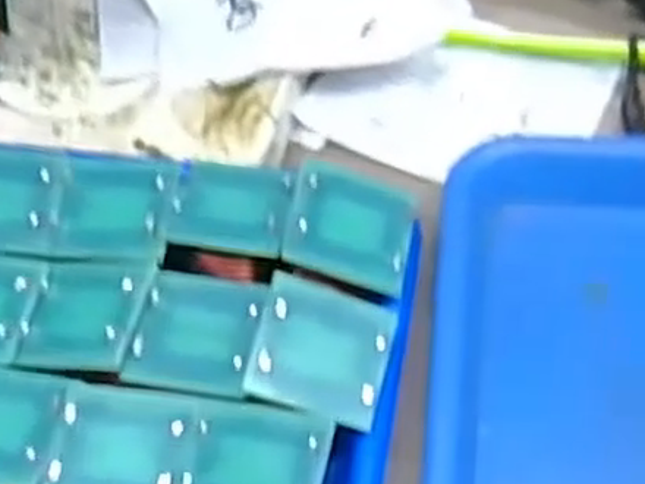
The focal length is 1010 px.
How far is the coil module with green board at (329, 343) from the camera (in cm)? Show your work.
Edge pixels: (257, 334), (386, 370)
True span ≈ 4.7 cm
Span in the image = √((386 − 257)² + (370 − 334)²) = 134 px
Depth = focal length × true span ÷ span in the image = 1010 × 4.7 ÷ 134 = 35.4 cm
